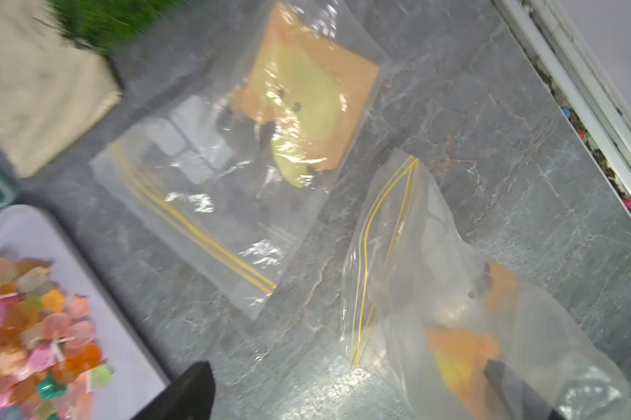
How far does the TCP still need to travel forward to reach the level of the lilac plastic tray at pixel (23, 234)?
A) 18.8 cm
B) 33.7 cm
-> A) 18.8 cm
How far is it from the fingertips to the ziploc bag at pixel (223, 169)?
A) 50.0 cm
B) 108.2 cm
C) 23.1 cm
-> C) 23.1 cm
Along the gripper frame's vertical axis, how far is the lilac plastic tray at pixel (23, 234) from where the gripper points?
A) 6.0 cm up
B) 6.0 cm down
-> B) 6.0 cm down
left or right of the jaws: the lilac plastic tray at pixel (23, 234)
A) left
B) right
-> A) left
